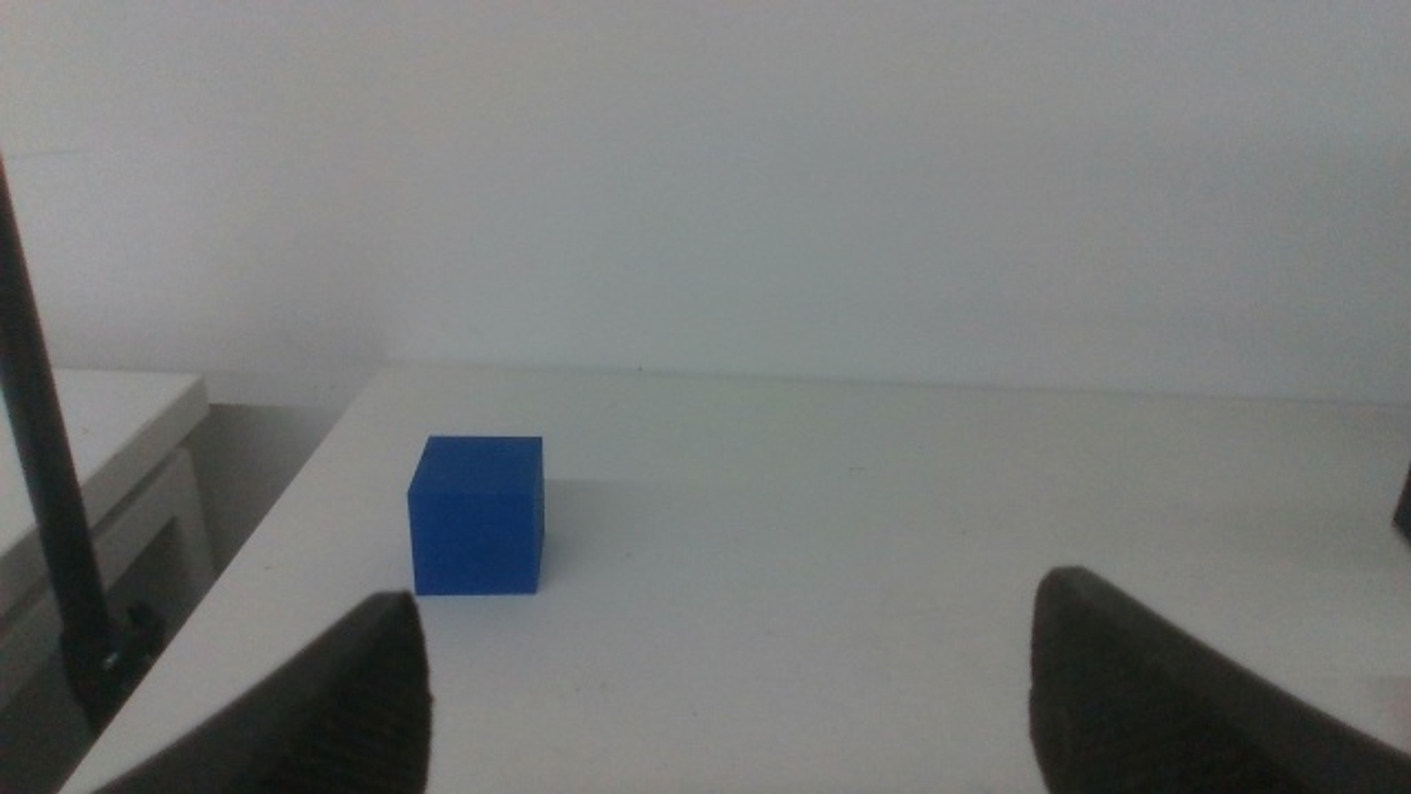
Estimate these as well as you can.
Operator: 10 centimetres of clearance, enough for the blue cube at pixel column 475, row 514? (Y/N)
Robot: Y
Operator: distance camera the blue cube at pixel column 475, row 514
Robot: I'd estimate 41.7 centimetres.
